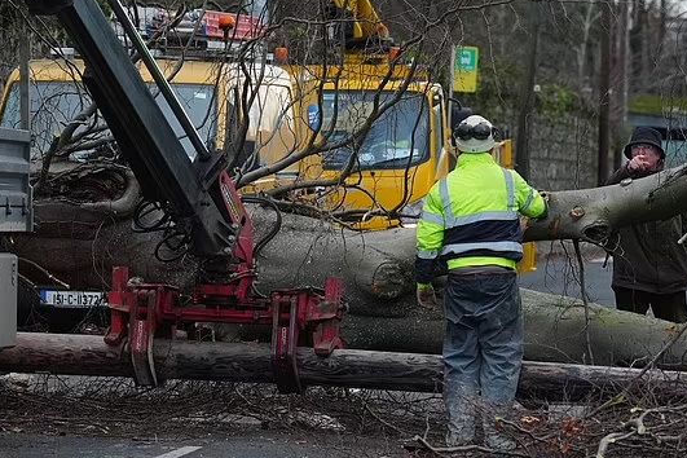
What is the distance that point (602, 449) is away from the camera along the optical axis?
1077 centimetres

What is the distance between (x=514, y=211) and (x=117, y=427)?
3.22 m

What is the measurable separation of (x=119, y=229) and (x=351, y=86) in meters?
2.08

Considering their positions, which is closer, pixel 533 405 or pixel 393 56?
pixel 533 405

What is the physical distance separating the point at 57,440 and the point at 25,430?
0.79m

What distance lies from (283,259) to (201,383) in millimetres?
1182

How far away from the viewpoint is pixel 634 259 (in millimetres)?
19240

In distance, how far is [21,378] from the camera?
18587 mm

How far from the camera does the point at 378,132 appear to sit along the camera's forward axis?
919 inches

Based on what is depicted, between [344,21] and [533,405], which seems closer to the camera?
[533,405]

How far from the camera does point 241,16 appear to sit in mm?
19939

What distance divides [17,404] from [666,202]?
4453 mm

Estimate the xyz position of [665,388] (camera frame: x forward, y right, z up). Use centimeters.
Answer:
(1312, 160, -79)

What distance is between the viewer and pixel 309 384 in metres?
16.2

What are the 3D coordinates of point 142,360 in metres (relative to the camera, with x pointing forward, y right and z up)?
(16.01, -1.22, -0.80)

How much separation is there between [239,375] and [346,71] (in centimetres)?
362

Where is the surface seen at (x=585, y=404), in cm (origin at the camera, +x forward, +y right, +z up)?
(1362, 125, -90)

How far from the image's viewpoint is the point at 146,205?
56.1ft

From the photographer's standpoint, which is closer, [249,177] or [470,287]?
[470,287]

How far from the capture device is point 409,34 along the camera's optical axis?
63.6ft

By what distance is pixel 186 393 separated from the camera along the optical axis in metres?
17.6
